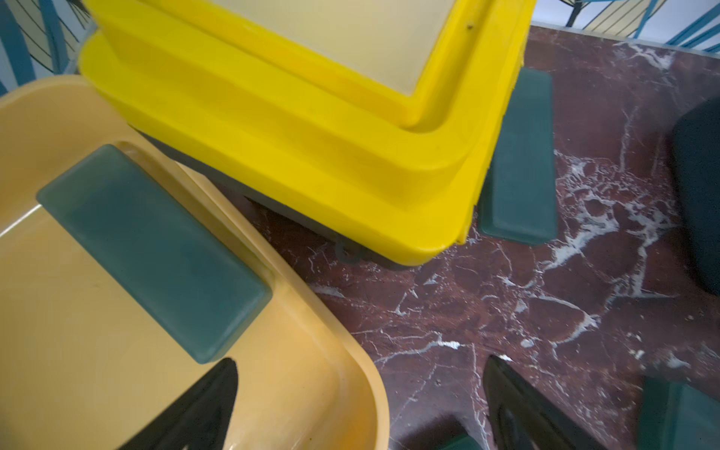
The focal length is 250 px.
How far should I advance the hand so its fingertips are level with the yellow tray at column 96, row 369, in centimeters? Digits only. 6.9
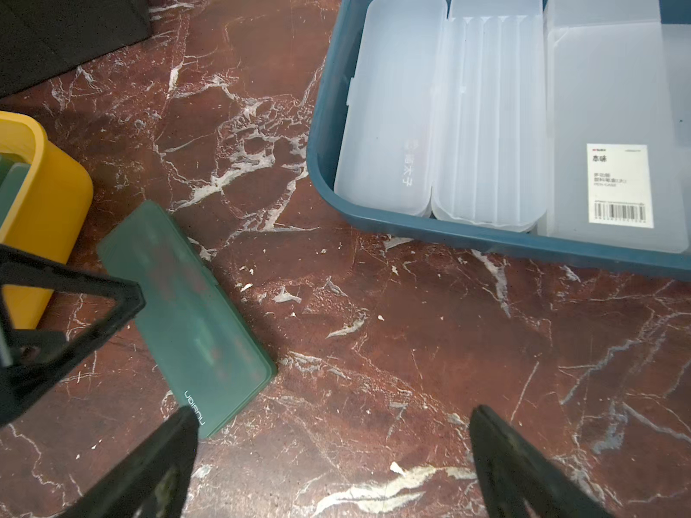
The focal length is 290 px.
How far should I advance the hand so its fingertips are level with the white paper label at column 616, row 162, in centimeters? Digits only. 13.6
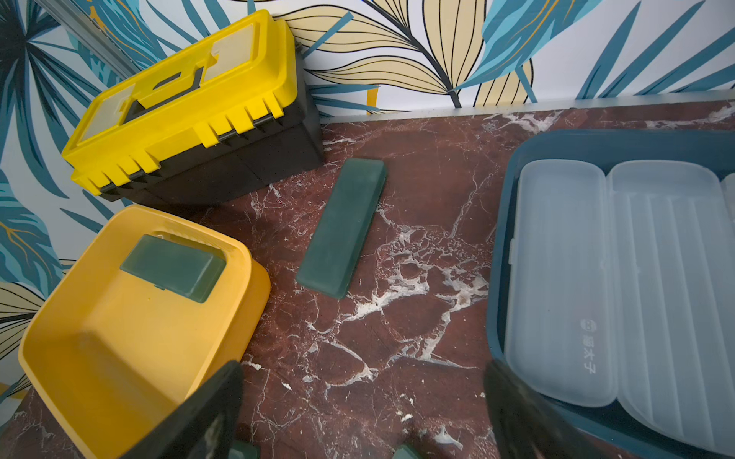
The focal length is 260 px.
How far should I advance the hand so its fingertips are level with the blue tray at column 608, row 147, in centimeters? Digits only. 20.4
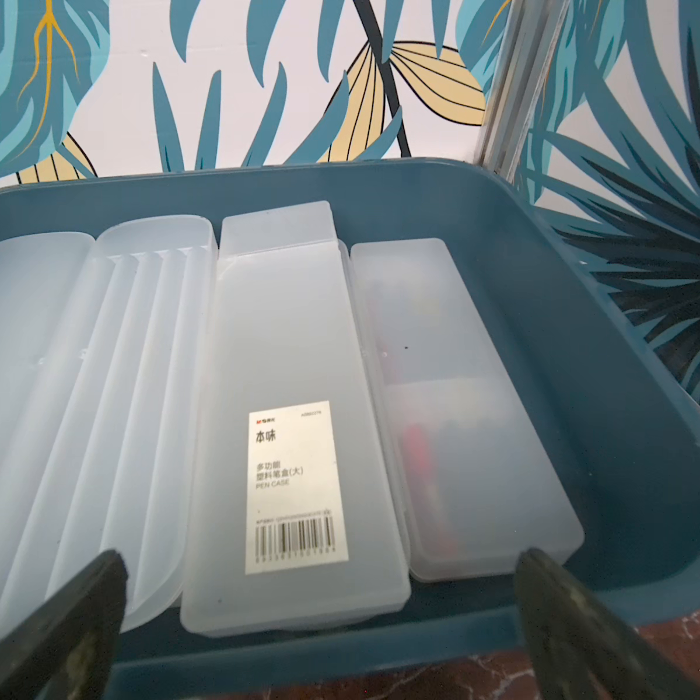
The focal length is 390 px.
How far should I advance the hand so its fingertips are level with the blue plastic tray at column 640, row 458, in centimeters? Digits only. 5.5
